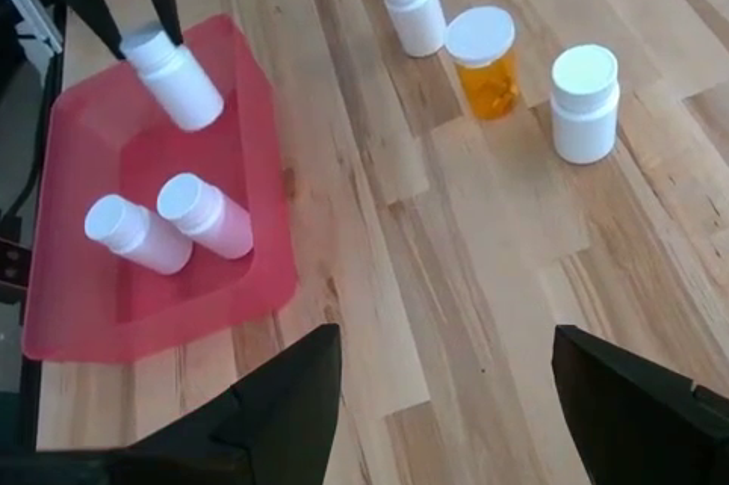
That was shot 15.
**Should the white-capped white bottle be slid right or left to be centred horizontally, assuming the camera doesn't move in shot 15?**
right

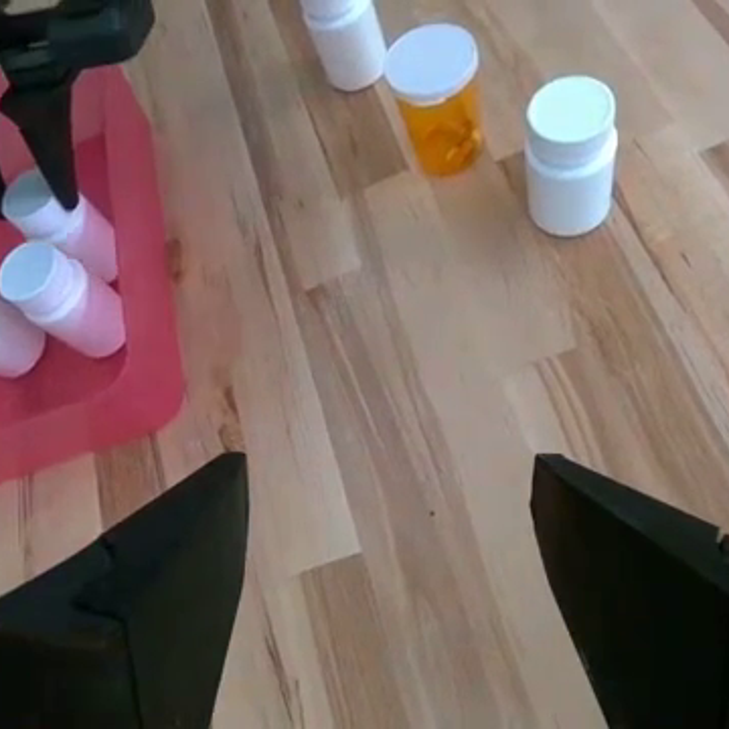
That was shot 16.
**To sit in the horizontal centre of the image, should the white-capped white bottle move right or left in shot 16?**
left

